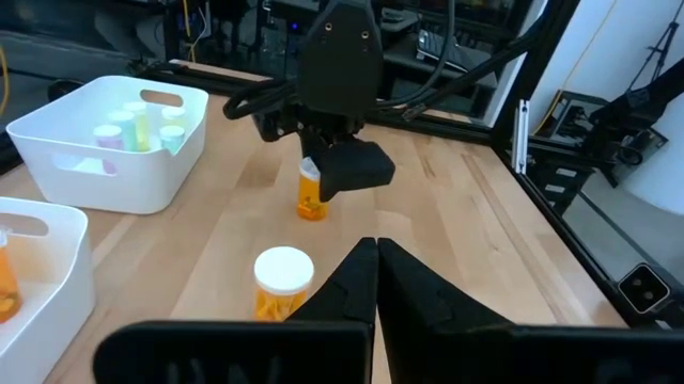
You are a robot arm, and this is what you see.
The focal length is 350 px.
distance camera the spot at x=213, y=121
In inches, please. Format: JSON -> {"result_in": 23.5}
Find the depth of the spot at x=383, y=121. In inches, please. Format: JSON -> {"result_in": 28.7}
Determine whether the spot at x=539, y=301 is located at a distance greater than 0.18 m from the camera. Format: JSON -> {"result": true}
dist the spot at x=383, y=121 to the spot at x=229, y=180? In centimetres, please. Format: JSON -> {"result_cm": 38.2}
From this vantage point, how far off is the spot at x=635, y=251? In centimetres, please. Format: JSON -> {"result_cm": 225.8}
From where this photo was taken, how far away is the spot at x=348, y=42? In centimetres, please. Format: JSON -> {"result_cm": 23.5}
